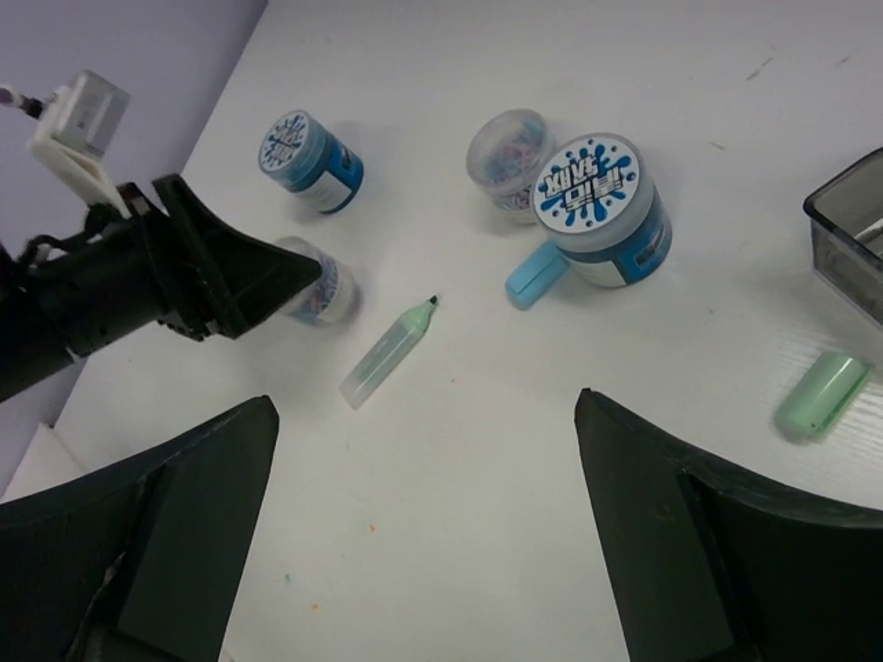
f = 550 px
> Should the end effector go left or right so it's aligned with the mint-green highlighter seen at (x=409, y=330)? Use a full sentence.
Measured against the claw, the mint-green highlighter seen at (x=409, y=330) lies left.
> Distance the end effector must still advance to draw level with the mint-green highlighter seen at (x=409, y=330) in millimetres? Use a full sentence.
The mint-green highlighter seen at (x=409, y=330) lies ahead of the gripper tips, along the gripper axis, by 182 millimeters.
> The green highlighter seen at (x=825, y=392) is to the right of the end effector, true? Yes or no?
Yes.
